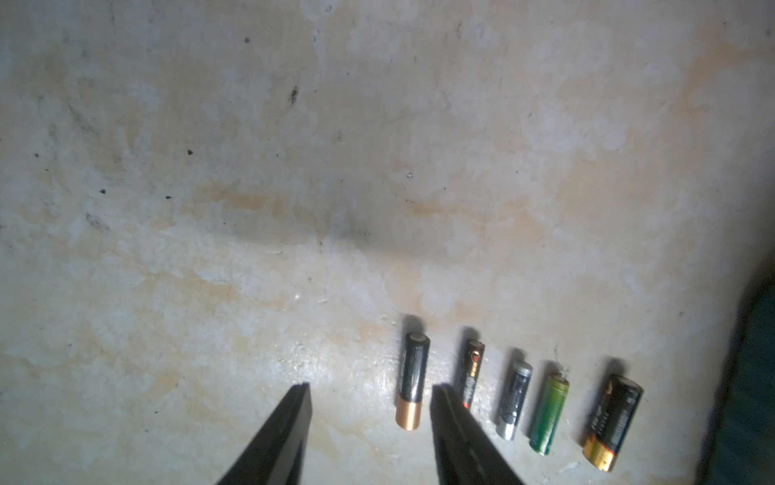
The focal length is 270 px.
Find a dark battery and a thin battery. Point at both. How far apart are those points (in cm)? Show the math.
Dark battery: pixel (620, 399), depth ≈ 14.7 cm
Thin battery: pixel (474, 347), depth ≈ 14.8 cm
Difference in the image plane ≈ 8.3 cm
Depth difference = 14.8 - 14.7 = 0.1 cm
Distance = √(difference in the image plane² + depth difference²) = √(8.3² + 0.1²) = 8.3 cm
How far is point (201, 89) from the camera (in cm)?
14.2
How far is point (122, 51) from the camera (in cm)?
14.0
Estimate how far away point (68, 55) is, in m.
0.141
